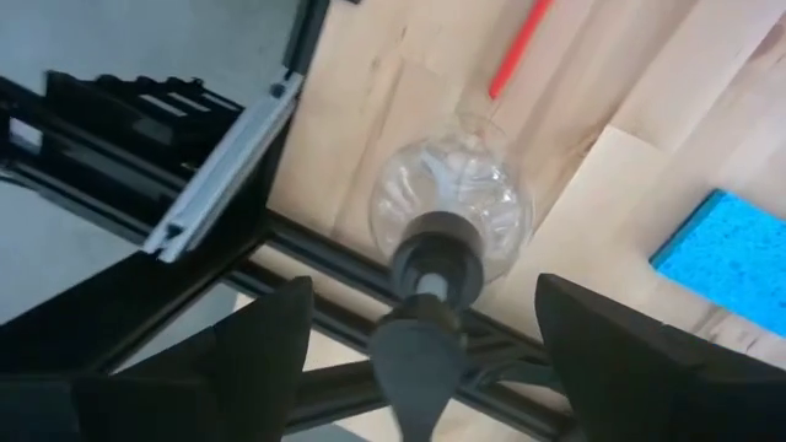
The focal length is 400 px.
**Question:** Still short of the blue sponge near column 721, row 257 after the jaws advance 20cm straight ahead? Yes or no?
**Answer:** no

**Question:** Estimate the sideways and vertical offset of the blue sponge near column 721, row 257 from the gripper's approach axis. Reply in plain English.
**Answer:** It's 20.0cm to the right and 5.2cm down in the gripper's frame.

